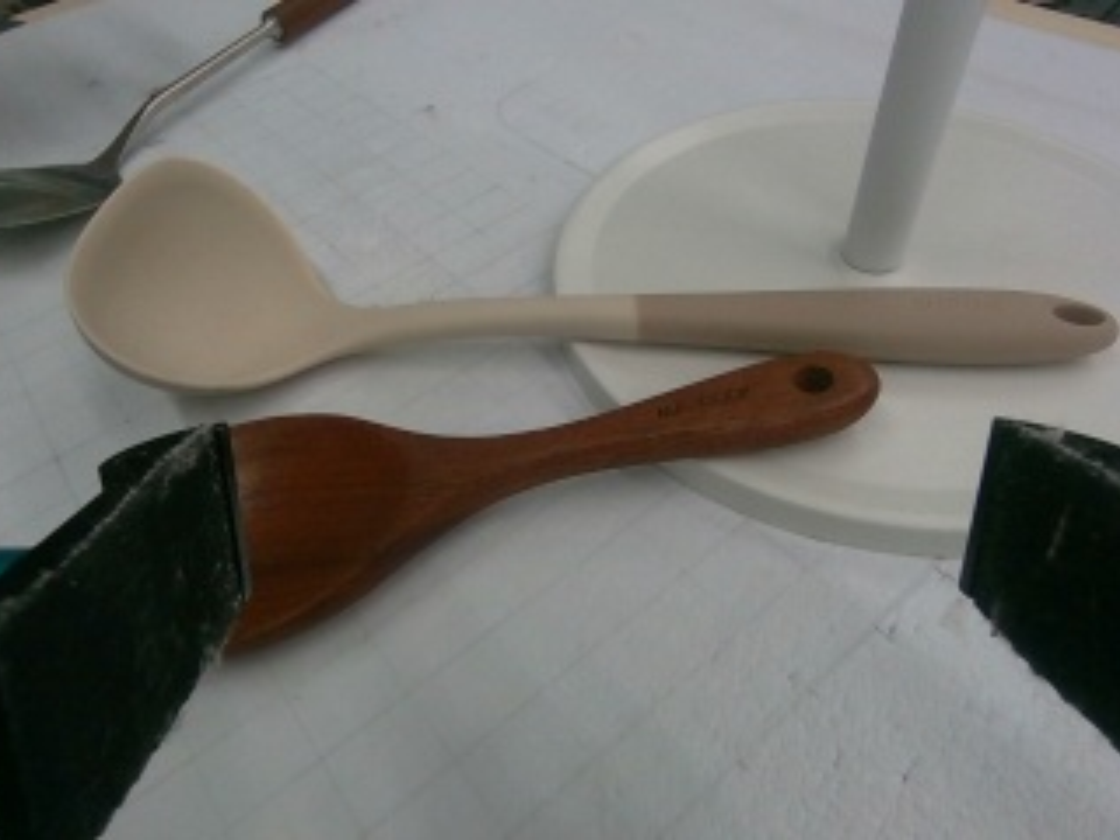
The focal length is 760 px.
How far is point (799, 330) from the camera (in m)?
0.215
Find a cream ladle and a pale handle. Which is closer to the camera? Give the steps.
Cream ladle: pixel (204, 306), depth ≈ 24.4 cm
Pale handle: pixel (890, 323), depth ≈ 21.0 cm
Depths: 21.0 < 24.4
Closer to the camera: pale handle
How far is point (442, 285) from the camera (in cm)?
27.7
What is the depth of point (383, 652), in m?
0.187
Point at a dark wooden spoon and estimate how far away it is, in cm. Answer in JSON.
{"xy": [355, 484], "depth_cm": 19.9}
